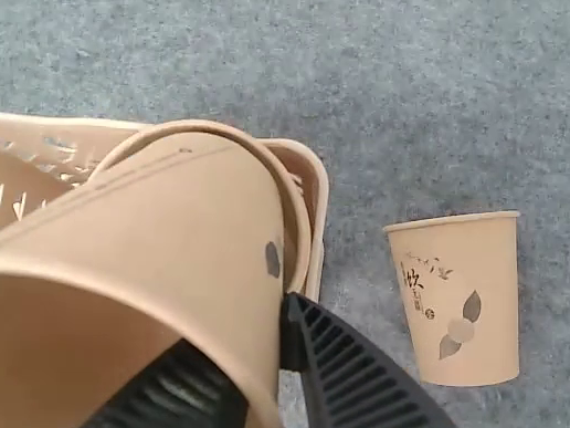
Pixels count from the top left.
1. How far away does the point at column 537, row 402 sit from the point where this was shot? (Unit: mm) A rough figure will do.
291 mm
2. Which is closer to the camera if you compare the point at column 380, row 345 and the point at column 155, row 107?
The point at column 380, row 345
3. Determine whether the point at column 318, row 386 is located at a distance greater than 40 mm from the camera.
Yes
